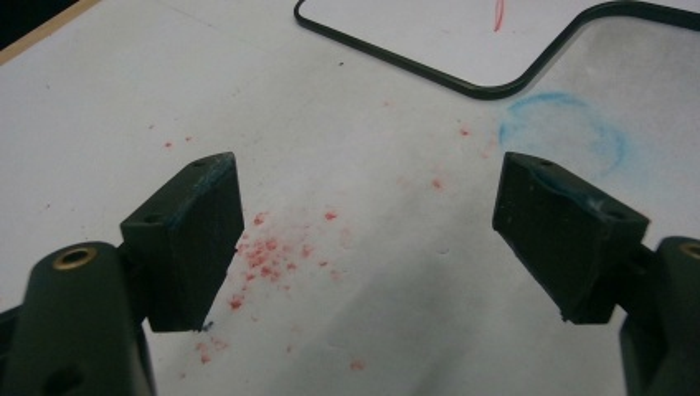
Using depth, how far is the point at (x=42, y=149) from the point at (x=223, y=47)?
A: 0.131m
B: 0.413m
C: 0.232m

A

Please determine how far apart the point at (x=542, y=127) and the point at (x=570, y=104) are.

0.017m

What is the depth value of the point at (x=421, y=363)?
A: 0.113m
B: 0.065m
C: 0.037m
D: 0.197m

A

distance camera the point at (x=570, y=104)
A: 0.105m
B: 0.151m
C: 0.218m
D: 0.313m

B

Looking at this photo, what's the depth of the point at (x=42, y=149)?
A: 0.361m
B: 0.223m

B

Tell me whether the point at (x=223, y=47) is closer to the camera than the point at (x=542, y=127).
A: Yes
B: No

B

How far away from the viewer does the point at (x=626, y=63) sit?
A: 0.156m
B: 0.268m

A

